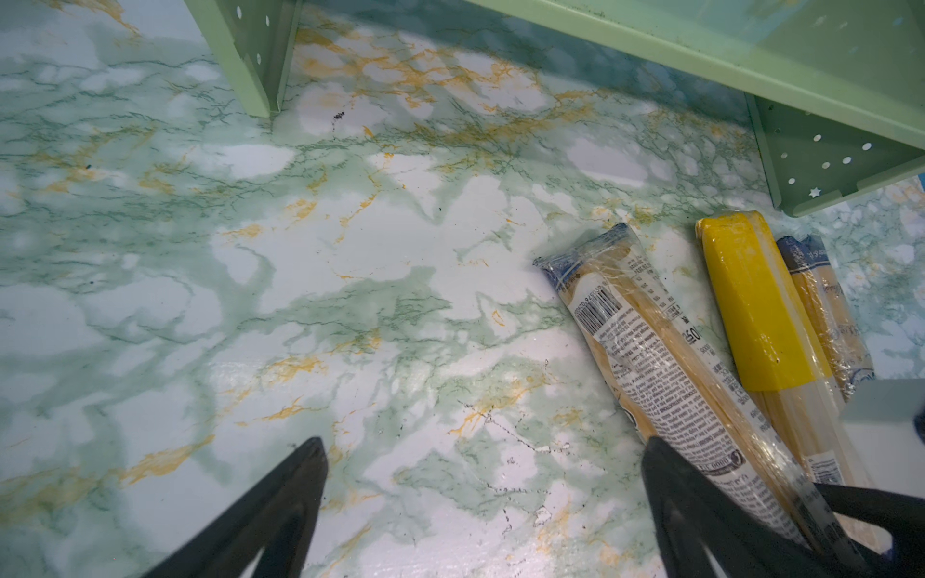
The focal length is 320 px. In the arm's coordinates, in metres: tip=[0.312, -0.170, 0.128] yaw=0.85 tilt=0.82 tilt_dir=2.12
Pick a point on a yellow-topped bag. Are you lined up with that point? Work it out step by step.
Yellow-topped bag: pixel (750, 309)
Going straight down, the gripper lands at: (421, 414)
Offset right in the picture ≈ 0.261 m
Offset up in the picture ≈ 0.068 m
Picture right, in the arm's axes = (cos(yaw), sin(yaw)) = (cos(0.85), sin(0.85)) = (0.660, 0.751)
Picture up, in the arm's axes = (-sin(yaw), cos(yaw)) = (-0.751, 0.660)
Move = offset right × picture right + offset up × picture up = 0.261 × (0.660, 0.751) + 0.068 × (-0.751, 0.660) = (0.121, 0.241) m
New position = tip + move = (0.312, -0.170) + (0.121, 0.241) = (0.433, 0.071) m
Distance to move = √(0.121² + 0.241²) = 0.270 m
Lined up (within 0.02 m)? 0.270 ≥ 0.02, so no
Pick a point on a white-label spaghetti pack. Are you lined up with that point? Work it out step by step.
White-label spaghetti pack: pixel (651, 360)
Going straight down, the gripper lands at: (421, 414)
Offset right in the picture ≈ 0.128 m
Offset up in the picture ≈ 0.029 m
Picture right, in the arm's axes = (cos(yaw), sin(yaw)) = (cos(0.85), sin(0.85)) = (0.660, 0.751)
Picture up, in the arm's axes = (-sin(yaw), cos(yaw)) = (-0.751, 0.660)
Move = offset right × picture right + offset up × picture up = 0.128 × (0.660, 0.751) + 0.029 × (-0.751, 0.660) = (0.063, 0.115) m
New position = tip + move = (0.312, -0.170) + (0.063, 0.115) = (0.375, -0.055) m
Distance to move = √(0.063² + 0.115²) = 0.131 m
Lined up (within 0.02 m)? 0.131 ≥ 0.02, so no
